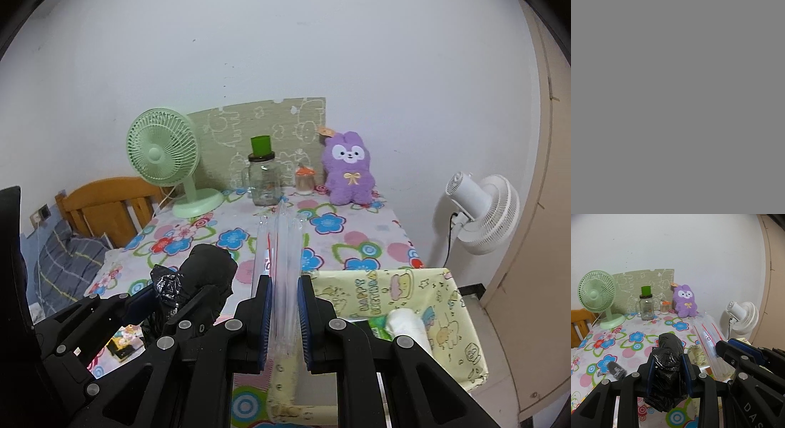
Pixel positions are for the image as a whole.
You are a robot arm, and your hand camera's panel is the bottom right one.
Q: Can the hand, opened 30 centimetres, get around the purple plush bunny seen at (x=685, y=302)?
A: Yep.
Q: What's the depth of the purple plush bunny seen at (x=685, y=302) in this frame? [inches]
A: 22.3 inches.
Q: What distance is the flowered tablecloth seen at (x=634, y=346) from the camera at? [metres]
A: 0.381 metres.
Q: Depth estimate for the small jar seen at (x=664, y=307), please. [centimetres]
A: 60.9 centimetres.
